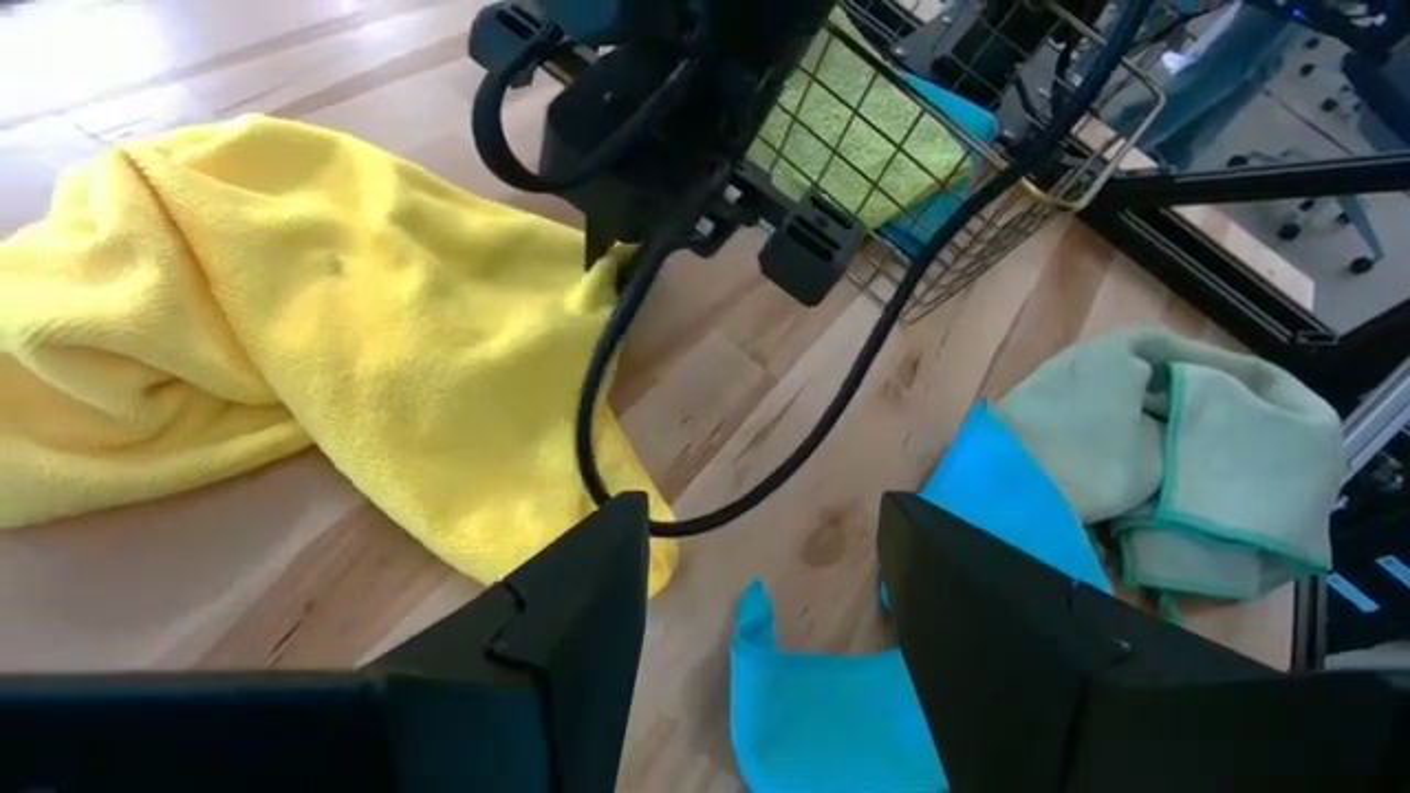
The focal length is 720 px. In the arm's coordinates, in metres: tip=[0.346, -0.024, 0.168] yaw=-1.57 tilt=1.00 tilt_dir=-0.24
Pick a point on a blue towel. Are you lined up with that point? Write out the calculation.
Blue towel: at (829, 734)
Where the gripper would land, going straight down: (559, 731)
Offset right in the picture ≈ 0.090 m
Offset up in the picture ≈ 0.000 m
Picture right, in the arm's axes = (cos(yaw), sin(yaw)) = (cos(-1.57), sin(-1.57)) = (0.001, -1.000)
Picture up, in the arm's axes = (-sin(yaw), cos(yaw)) = (1.000, 0.001)
Move = offset right × picture right + offset up × picture up = 0.090 × (0.001, -1.000) + 0.000 × (1.000, 0.001) = (0.000, -0.090) m
New position = tip + move = (0.346, -0.024) + (0.000, -0.090) = (0.346, -0.114) m
Distance to move = √(0.000² + (-0.090)²) = 0.090 m
Lined up (within 0.02 m)? 0.090 ≥ 0.02, so no
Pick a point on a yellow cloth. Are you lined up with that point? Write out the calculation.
Yellow cloth: at (272, 298)
Where the gripper would land, going straight down: (559, 731)
Offset right in the picture ≈ -0.127 m
Offset up in the picture ≈ 0.127 m
Picture right, in the arm's axes = (cos(yaw), sin(yaw)) = (cos(-1.57), sin(-1.57)) = (0.001, -1.000)
Picture up, in the arm's axes = (-sin(yaw), cos(yaw)) = (1.000, 0.001)
Move = offset right × picture right + offset up × picture up = -0.127 × (0.001, -1.000) + 0.127 × (1.000, 0.001) = (0.127, 0.127) m
New position = tip + move = (0.346, -0.024) + (0.127, 0.127) = (0.473, 0.103) m
Distance to move = √(0.127² + 0.127²) = 0.180 m
Lined up (within 0.02 m)? 0.180 ≥ 0.02, so no
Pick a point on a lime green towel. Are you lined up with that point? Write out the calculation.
Lime green towel: at (1181, 437)
Where the gripper would land, going straight down: (559, 731)
Offset right in the picture ≈ 0.292 m
Offset up in the picture ≈ 0.149 m
Picture right, in the arm's axes = (cos(yaw), sin(yaw)) = (cos(-1.57), sin(-1.57)) = (0.001, -1.000)
Picture up, in the arm's axes = (-sin(yaw), cos(yaw)) = (1.000, 0.001)
Move = offset right × picture right + offset up × picture up = 0.292 × (0.001, -1.000) + 0.149 × (1.000, 0.001) = (0.149, -0.292) m
New position = tip + move = (0.346, -0.024) + (0.149, -0.292) = (0.495, -0.316) m
Distance to move = √(0.149² + (-0.292)²) = 0.328 m
Lined up (within 0.02 m)? 0.328 ≥ 0.02, so no
